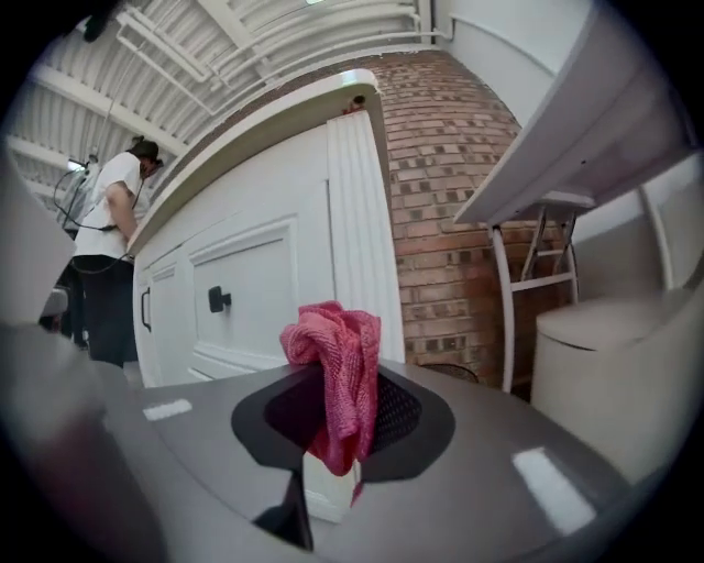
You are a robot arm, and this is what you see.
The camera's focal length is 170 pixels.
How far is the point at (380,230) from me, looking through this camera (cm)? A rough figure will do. 12
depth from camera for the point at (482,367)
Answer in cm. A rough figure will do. 46
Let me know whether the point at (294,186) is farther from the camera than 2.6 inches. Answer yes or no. yes
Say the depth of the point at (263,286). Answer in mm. 161
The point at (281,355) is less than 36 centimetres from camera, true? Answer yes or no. yes
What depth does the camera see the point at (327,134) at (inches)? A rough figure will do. 6
